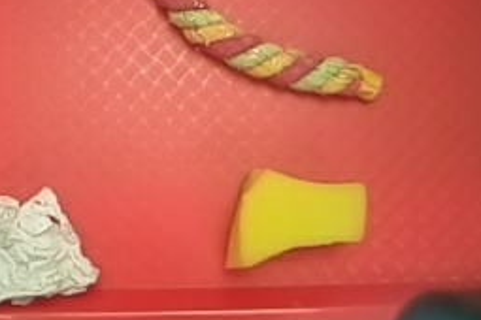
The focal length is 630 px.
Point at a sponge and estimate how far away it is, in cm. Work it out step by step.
Location: (297, 217)
Opposite edges: (234, 219), (366, 219)
Size in pixels = 366 - 234 = 132 px
Actual size ≈ 5.5 cm
Depth = focal length * actual size / size in pixels = 630 * 5.5 / 132 = 26.2 cm
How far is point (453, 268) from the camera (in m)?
0.283
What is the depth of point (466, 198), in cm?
28.6
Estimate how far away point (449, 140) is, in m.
0.287
